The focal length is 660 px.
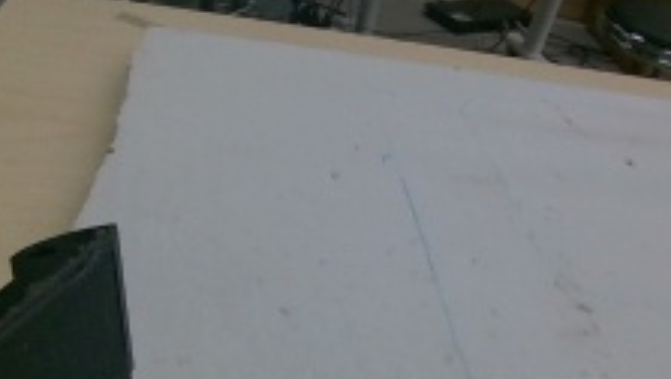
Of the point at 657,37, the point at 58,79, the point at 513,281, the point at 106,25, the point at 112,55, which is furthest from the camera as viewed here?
the point at 657,37

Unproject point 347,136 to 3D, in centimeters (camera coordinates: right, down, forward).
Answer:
(0.6, -2.6, 33.1)

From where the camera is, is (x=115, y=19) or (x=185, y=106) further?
(x=115, y=19)

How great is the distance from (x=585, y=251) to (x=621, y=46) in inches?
43.78

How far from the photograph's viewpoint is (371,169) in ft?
1.023

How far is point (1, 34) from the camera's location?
1.280 feet

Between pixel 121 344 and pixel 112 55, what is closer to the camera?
pixel 121 344

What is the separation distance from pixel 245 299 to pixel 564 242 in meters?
0.151

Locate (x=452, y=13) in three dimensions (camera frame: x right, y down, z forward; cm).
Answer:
(42.6, -63.4, 238.4)

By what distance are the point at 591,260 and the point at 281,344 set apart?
151 millimetres

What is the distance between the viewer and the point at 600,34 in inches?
52.40

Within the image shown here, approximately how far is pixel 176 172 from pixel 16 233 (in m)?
0.066

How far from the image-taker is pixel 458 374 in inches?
8.58

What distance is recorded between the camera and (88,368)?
0.080m

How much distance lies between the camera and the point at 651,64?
1.230 m

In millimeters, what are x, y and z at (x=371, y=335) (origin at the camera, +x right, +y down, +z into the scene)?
(13, 51, 225)

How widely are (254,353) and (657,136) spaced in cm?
31.1

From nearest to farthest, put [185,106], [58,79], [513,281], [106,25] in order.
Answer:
[513,281] < [185,106] < [58,79] < [106,25]

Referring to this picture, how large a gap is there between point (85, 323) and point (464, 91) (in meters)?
0.348

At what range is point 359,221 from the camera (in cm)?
27.7

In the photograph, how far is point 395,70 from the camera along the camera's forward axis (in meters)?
0.406

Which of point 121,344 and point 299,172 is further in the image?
point 299,172

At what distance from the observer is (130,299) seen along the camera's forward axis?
0.219 meters
